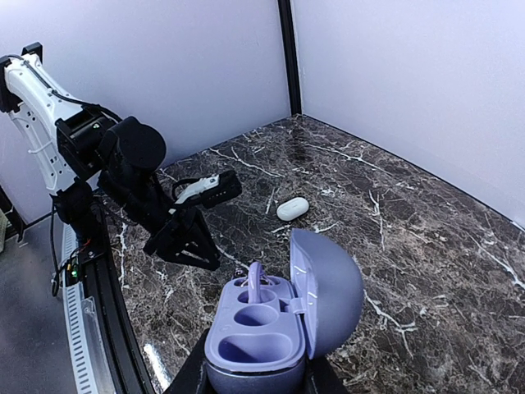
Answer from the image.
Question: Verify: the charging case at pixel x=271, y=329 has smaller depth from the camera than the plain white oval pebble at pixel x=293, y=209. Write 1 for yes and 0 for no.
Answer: 1

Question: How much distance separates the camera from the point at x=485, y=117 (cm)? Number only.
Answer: 42.7

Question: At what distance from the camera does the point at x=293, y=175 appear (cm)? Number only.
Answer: 65.9

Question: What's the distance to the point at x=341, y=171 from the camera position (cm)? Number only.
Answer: 64.5

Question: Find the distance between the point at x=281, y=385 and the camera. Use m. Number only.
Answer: 0.060

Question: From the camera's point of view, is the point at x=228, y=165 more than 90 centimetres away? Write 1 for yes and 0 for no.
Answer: 0

